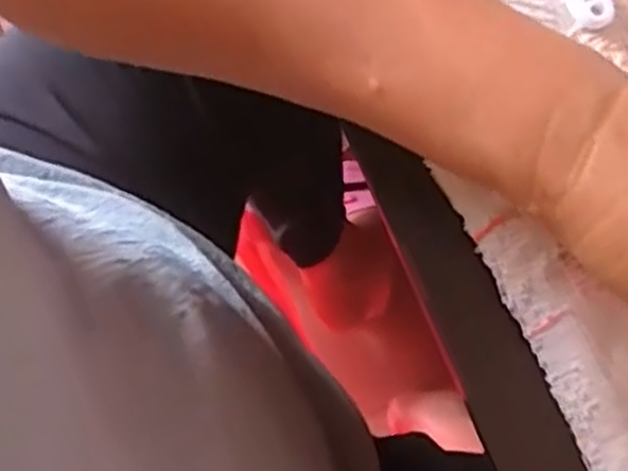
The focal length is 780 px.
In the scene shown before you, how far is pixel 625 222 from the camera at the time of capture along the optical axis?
0.199 meters

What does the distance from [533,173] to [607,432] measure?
96 mm

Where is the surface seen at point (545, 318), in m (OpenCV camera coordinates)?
(0.077, 0.027, 0.252)

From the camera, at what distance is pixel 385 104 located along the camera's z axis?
21.6cm

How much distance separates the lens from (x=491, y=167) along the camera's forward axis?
0.212 metres

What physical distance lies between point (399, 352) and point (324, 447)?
586mm

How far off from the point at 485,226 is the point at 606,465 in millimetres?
85

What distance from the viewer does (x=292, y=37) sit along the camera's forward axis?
22.1 centimetres

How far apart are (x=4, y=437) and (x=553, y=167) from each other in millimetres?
158

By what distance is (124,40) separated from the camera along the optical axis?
256mm

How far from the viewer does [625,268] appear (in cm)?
20.4

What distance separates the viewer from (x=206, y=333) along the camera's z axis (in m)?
0.326

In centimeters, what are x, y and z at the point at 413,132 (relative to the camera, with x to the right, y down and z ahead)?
(2.8, -3.0, 21.7)

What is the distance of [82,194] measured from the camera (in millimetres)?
414

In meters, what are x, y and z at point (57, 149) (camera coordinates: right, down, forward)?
(-0.151, -0.053, 0.478)

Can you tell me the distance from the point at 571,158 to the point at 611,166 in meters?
0.011

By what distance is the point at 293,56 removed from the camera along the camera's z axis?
0.226m
